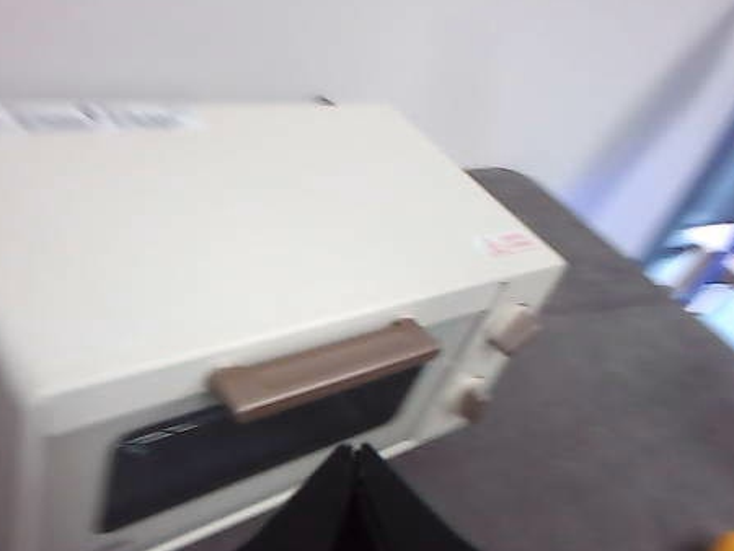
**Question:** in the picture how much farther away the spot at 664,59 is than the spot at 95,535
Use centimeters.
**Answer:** Approx. 82.5 centimetres

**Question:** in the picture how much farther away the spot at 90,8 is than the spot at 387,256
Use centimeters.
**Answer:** Approx. 15.1 centimetres

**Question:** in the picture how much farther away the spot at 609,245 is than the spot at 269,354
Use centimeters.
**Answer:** Approx. 68.5 centimetres

